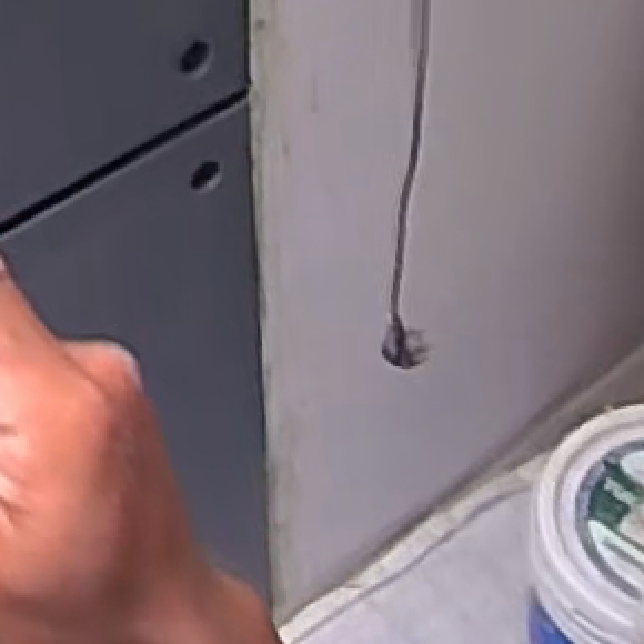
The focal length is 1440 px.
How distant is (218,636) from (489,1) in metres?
1.322

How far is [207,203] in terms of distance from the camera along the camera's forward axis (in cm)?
115.6

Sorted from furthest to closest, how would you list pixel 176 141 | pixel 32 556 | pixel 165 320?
pixel 165 320 → pixel 176 141 → pixel 32 556

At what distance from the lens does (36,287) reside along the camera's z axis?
44.58 inches

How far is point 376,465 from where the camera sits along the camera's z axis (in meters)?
1.609

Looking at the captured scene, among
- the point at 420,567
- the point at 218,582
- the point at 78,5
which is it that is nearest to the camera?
the point at 218,582

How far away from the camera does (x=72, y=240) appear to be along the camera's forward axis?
1.123 meters

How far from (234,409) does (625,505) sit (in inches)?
16.32

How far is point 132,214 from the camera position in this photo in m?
1.122

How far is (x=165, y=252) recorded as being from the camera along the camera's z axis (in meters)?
1.149

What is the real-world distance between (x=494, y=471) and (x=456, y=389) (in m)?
0.205

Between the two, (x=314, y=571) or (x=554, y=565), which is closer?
(x=554, y=565)

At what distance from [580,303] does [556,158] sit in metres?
0.172

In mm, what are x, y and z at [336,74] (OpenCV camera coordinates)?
(11, -190, 1106)

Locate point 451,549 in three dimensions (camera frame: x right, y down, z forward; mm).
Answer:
(165, 289, 1831)

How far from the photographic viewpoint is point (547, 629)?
1.462 meters

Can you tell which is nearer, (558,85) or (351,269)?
(351,269)

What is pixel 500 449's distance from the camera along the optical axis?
5.782 ft

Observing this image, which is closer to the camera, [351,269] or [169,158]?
[169,158]

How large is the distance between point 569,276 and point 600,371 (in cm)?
14.0

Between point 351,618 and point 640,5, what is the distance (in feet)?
2.552

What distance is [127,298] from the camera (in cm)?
116.0

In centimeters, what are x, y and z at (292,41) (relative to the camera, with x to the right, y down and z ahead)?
(-2.3, -21.4, 109.8)
